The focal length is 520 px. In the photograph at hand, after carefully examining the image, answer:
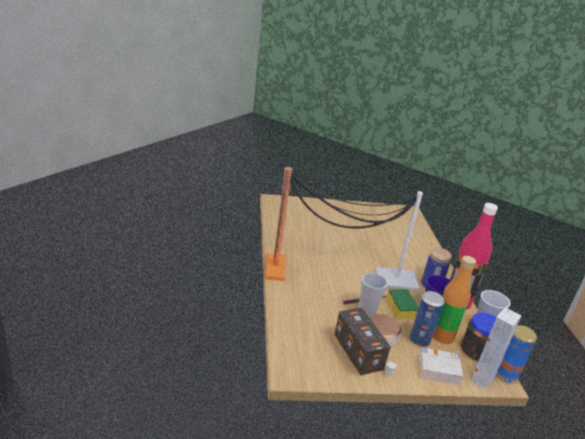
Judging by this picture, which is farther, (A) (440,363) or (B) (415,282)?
(B) (415,282)

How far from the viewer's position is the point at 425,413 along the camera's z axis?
2082mm

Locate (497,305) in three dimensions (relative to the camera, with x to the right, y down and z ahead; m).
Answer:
(0.520, 0.219, 1.314)

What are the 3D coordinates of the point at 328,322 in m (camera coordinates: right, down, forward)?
(0.091, 0.256, 1.298)

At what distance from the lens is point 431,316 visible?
120.9 cm

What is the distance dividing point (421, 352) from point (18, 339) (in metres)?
1.73

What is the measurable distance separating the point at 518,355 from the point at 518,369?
0.136ft

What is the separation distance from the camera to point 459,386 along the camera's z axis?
116.2 centimetres

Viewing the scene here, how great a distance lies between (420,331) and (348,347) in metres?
0.18

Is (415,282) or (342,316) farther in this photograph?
(415,282)

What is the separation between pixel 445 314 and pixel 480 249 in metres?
0.20

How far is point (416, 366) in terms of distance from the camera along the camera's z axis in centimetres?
120.1

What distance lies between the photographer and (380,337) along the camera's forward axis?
3.804 feet

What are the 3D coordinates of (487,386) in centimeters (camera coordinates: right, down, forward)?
(43.7, 37.3, 116.1)

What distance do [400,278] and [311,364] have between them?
1.438ft

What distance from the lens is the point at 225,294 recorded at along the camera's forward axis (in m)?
2.58

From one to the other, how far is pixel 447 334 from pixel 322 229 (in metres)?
0.57

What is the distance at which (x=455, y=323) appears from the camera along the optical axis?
124.8 centimetres

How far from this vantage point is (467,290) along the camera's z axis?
1.21 meters

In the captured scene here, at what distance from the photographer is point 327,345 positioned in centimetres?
122.6
